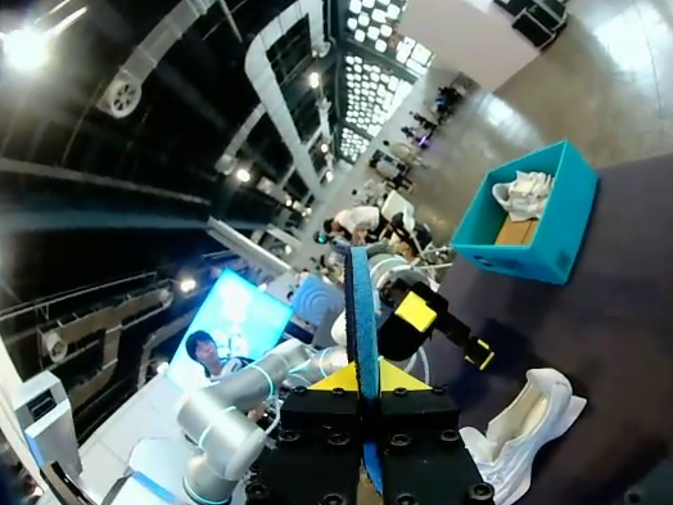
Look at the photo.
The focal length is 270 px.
- The spot at 301,124 vs the spot at 199,181: is the first one nearer the camera?
(A) No
(B) Yes
- (A)
- What's the z-distance of the spot at 581,338 from the camera?
(A) 1.0 ft
(B) 1.4 ft
(C) 0.7 ft
(D) 2.0 ft
- (A)
- depth from camera for the spot at 308,186
(A) 40.5 ft
(B) 26.2 ft
- (B)
